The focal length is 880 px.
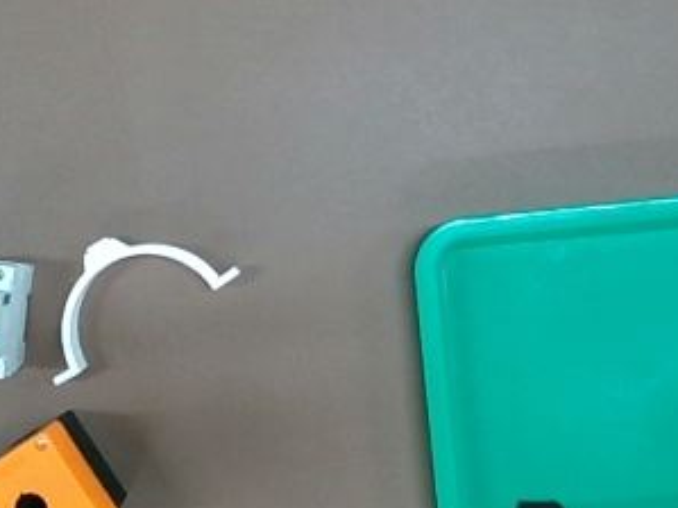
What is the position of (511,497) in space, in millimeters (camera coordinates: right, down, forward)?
(123, 173, 640)

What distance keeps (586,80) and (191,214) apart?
0.295m

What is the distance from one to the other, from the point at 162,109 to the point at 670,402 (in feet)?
1.368

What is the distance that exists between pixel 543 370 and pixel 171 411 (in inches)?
10.51

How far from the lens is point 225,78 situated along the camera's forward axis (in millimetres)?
616

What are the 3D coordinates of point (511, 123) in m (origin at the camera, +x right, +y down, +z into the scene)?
(0.122, -0.093, 0.621)

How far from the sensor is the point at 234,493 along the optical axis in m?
0.641

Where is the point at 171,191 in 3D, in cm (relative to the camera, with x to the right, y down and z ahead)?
(-12.0, -4.5, 62.2)

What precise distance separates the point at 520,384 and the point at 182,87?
1.048ft

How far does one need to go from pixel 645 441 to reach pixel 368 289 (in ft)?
0.738

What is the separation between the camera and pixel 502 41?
0.616 m

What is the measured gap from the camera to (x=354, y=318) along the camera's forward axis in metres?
0.631

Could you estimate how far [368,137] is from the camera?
0.620 meters

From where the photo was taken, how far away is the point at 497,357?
0.631 meters

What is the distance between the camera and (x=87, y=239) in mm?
624

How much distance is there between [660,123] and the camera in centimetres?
62.2

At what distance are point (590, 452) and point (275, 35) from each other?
372 mm

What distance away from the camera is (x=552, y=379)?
633mm
